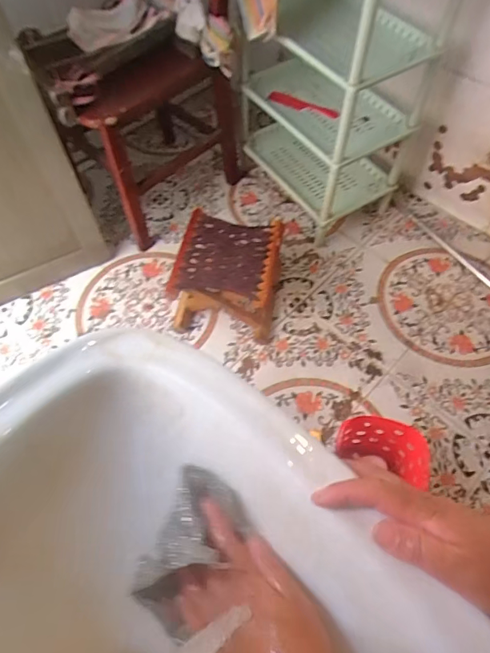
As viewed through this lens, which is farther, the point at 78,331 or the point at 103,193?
the point at 103,193

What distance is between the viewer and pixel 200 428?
386 mm

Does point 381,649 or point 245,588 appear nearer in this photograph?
point 381,649

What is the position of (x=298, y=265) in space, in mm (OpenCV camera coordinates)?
(157, -177, 1309)

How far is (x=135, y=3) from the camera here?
0.991 meters

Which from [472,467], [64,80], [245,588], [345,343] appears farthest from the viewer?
[345,343]

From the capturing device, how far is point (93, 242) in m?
1.207

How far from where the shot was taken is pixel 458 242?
136.7 cm

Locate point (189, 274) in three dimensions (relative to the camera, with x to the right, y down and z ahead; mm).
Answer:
(-130, -123, 1058)

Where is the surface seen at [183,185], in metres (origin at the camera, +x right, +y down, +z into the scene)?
(-0.194, -0.446, 1.417)

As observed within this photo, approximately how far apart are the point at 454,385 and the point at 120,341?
0.964 m

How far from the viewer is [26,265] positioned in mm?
1169

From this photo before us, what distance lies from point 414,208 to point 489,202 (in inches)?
8.71

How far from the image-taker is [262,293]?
3.386ft

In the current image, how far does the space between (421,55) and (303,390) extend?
83.5cm

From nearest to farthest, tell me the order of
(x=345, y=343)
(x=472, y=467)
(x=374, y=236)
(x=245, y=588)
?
(x=245, y=588), (x=472, y=467), (x=345, y=343), (x=374, y=236)

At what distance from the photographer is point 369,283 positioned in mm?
1276

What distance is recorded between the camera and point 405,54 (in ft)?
3.407

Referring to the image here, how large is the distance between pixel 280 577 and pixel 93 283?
1.069 m

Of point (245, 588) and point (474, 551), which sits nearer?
point (474, 551)

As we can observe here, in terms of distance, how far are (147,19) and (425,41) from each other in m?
0.638

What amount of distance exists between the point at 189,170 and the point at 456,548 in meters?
1.359

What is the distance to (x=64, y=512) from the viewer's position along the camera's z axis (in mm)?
376
